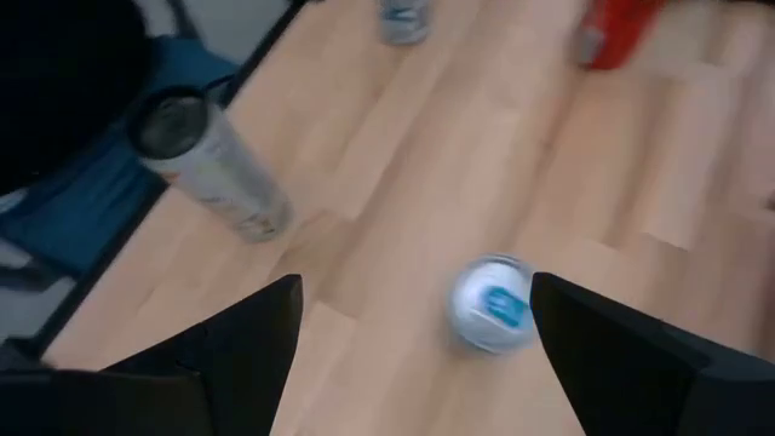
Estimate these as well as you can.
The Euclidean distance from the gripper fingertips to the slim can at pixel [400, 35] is 38.2 cm.
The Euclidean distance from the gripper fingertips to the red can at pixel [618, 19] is 36.8 cm.
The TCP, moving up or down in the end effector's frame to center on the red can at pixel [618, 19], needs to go 10.1 cm up.
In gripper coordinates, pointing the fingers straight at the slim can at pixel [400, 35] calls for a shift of 0.6 cm right and 9.3 cm up.
